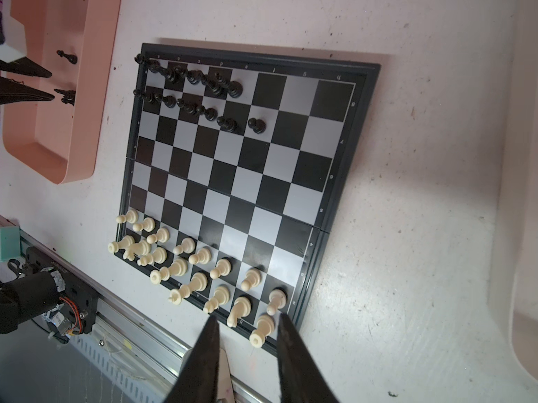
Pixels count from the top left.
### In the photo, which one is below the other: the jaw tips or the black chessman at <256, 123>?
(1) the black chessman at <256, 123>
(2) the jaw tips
2

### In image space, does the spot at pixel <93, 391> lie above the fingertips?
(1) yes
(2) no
2

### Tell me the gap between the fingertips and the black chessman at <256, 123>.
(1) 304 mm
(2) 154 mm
2

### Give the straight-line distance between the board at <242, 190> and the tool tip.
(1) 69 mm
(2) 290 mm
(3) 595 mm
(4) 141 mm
4

